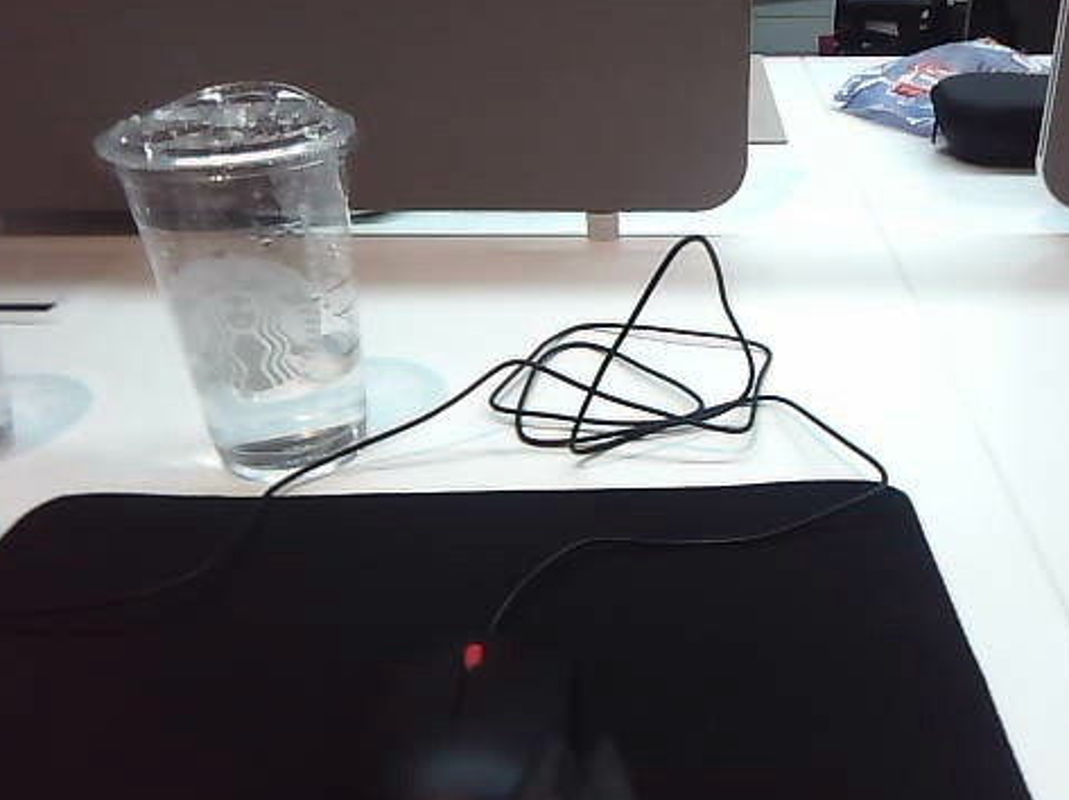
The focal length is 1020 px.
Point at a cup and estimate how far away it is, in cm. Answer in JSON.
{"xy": [231, 172], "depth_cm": 38.0}
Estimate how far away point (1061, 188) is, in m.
0.697
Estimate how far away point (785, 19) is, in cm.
340.7
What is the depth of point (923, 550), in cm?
39.1
